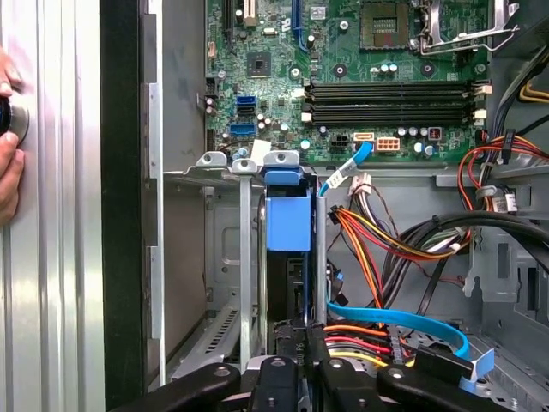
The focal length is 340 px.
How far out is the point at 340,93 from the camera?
0.294 metres

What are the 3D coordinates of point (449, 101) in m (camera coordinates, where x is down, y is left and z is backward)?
(-0.093, -0.149, -0.288)

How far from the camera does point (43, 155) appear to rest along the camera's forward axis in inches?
13.46

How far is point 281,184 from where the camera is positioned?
0.530 feet

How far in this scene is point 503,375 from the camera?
8.34 inches

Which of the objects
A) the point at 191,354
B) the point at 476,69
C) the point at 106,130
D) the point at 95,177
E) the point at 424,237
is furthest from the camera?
the point at 95,177

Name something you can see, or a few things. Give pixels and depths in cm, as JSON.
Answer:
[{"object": "disk", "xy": [287, 219], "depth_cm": 16.5}]

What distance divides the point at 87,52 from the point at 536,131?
1.407ft

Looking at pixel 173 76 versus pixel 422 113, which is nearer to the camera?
pixel 173 76

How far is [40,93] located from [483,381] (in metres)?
0.454

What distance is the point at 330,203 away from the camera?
31.3cm

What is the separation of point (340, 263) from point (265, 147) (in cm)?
13.4

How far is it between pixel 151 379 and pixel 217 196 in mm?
188

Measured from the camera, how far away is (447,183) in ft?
0.978

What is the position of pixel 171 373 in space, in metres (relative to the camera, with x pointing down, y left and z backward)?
(0.093, 0.058, -0.191)

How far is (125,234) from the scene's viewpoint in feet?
0.508

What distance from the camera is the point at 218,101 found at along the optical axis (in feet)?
1.008

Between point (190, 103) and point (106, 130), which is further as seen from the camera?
point (190, 103)
